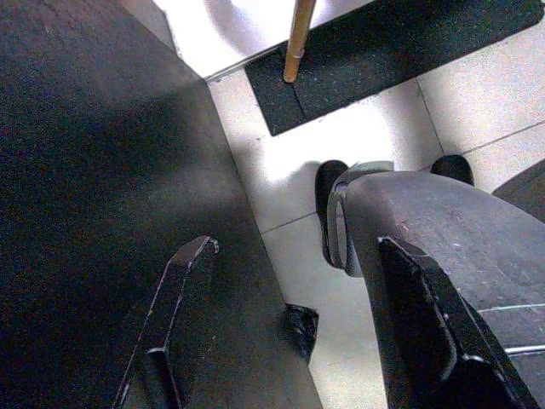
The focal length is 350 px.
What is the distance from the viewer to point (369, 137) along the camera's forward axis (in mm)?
644

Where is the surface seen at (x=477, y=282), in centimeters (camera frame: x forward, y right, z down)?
(11.9, 7.0, 2.7)

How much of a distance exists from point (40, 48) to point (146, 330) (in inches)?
7.85

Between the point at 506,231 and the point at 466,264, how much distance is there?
0.113 feet

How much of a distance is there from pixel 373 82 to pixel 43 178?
22.72 inches

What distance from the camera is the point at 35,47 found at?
0.628 feet

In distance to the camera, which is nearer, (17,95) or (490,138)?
(17,95)

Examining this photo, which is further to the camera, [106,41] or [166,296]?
[106,41]

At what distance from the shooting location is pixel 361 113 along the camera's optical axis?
2.096 feet

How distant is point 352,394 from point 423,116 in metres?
0.567

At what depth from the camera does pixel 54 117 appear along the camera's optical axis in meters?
0.187

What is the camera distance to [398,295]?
97 mm

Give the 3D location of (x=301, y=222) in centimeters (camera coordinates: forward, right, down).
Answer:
(67.4, 5.0, 3.8)

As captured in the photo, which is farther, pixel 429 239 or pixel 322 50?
pixel 322 50

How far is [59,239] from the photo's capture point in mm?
161

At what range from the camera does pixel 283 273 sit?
2.251 feet

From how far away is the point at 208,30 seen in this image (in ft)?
1.874

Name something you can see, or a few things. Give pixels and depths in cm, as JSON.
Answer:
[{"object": "floor", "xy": [358, 145], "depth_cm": 64.6}]
